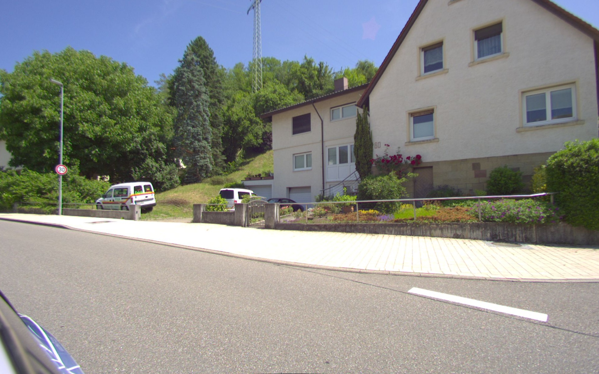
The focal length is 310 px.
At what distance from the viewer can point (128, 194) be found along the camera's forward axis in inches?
762

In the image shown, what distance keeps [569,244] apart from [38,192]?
2927 centimetres

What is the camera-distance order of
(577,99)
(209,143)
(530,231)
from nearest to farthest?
(530,231)
(577,99)
(209,143)

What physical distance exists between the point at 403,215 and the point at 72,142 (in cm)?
2664

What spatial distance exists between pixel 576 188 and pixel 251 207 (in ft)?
32.0

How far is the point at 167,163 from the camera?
2910cm

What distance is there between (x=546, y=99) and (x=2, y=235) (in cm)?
2015

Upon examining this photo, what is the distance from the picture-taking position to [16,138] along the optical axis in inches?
971

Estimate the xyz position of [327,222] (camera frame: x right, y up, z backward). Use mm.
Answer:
(1097, -1200, -10357)

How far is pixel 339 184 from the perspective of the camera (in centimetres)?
1964

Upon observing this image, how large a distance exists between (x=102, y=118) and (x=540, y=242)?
30671 mm

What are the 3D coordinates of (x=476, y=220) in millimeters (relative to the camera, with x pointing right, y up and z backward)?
(5073, -940, -8699)

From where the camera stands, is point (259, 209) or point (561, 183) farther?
point (259, 209)

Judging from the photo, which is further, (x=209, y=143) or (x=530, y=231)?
(x=209, y=143)

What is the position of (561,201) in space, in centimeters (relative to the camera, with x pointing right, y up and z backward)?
(710, -41, -829)

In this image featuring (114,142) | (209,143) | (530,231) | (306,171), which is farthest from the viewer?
(209,143)

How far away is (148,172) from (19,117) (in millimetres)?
10210

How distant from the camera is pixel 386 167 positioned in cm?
1441

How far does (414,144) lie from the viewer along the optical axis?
13.7 m

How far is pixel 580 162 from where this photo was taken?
7753 mm

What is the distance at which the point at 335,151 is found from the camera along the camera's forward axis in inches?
792

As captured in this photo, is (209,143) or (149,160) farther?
(209,143)

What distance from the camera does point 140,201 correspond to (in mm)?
17961
